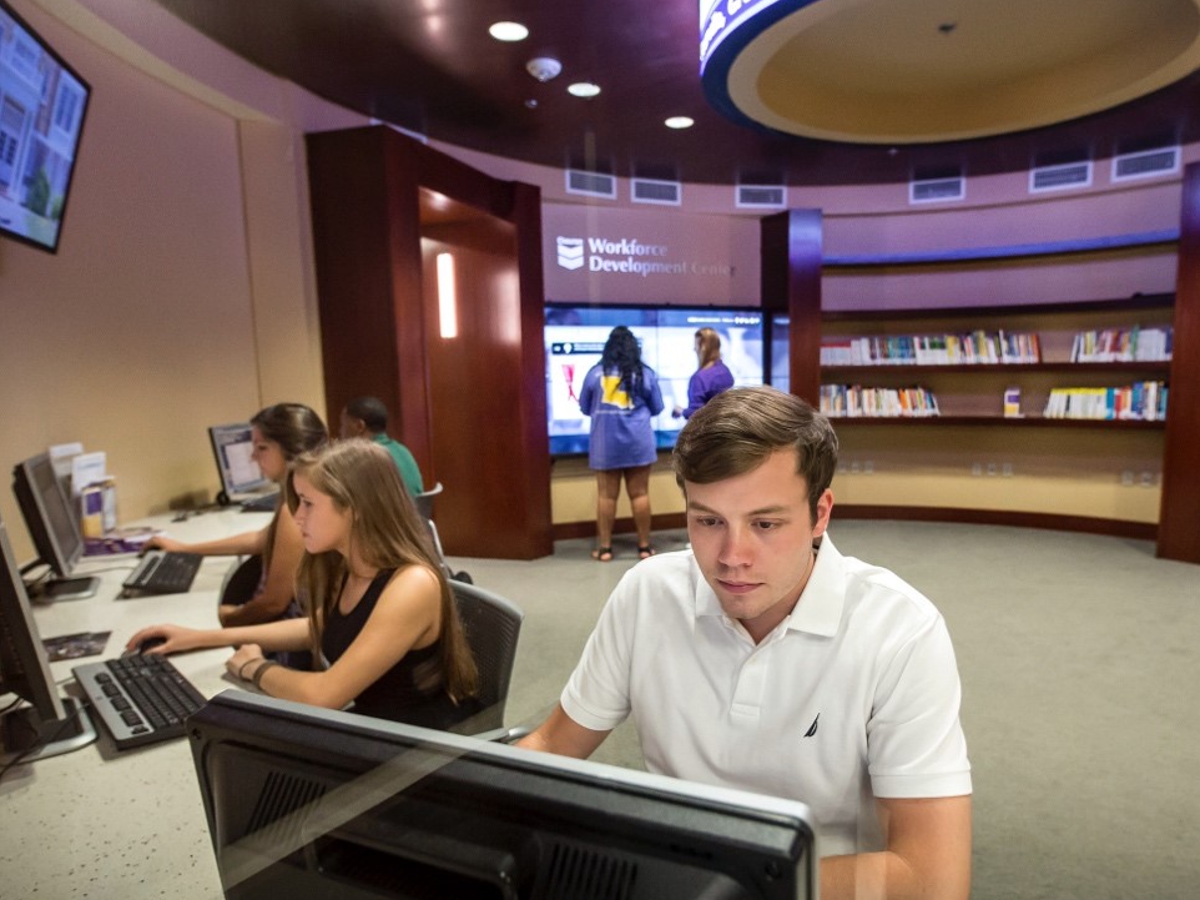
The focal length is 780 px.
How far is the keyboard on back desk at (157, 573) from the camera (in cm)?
227.3
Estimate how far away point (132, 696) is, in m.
1.430
